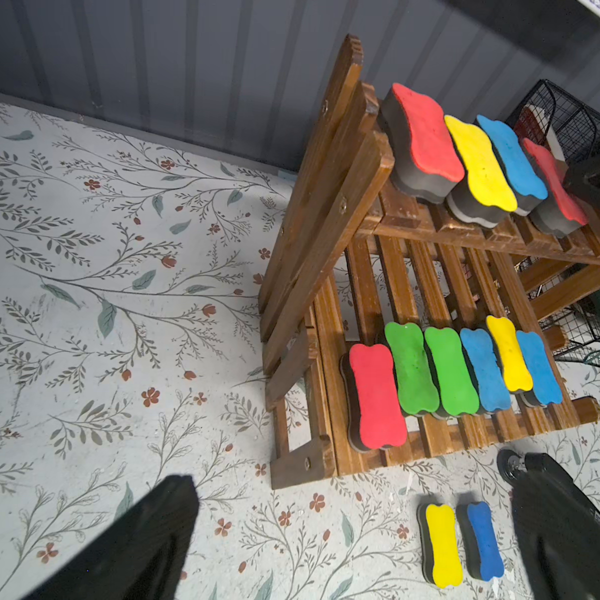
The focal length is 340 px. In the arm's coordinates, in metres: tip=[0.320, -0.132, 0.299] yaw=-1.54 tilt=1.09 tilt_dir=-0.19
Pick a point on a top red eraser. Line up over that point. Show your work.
Top red eraser: pixel (431, 144)
Where the gripper would land: (234, 521)
Gap right in the picture ~ 0.041 m
Gap up in the picture ~ 0.154 m
Picture right, in the arm's axes = (cos(yaw), sin(yaw)) = (cos(-1.54), sin(-1.54)) = (0.031, -1.000)
Picture up, in the arm's axes = (-sin(yaw), cos(yaw)) = (1.000, 0.031)
Move = gap right * picture right + gap up * picture up = 0.041 * (0.031, -1.000) + 0.154 * (1.000, 0.031) = (0.155, -0.036) m
New position = tip + move = (0.320, -0.132) + (0.155, -0.036) = (0.475, -0.168) m
Distance to move = sqrt(0.155**2 + (-0.036)**2) = 0.159 m
Already lined up (within 0.02 m)? 0.159 >= 0.02, so no
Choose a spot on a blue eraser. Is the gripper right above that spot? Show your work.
Blue eraser: pixel (477, 342)
Where the gripper would land: (234, 521)
Gap right in the picture ~ 0.169 m
Gap up in the picture ~ 0.125 m
Picture right, in the arm's axes = (cos(yaw), sin(yaw)) = (cos(-1.54), sin(-1.54)) = (0.031, -1.000)
Picture up, in the arm's axes = (-sin(yaw), cos(yaw)) = (1.000, 0.031)
Move = gap right * picture right + gap up * picture up = 0.169 * (0.031, -1.000) + 0.125 * (1.000, 0.031) = (0.130, -0.165) m
New position = tip + move = (0.320, -0.132) + (0.130, -0.165) = (0.450, -0.297) m
Distance to move = sqrt(0.130**2 + (-0.165)**2) = 0.210 m
Lined up (within 0.02 m)? 0.210 >= 0.02, so no
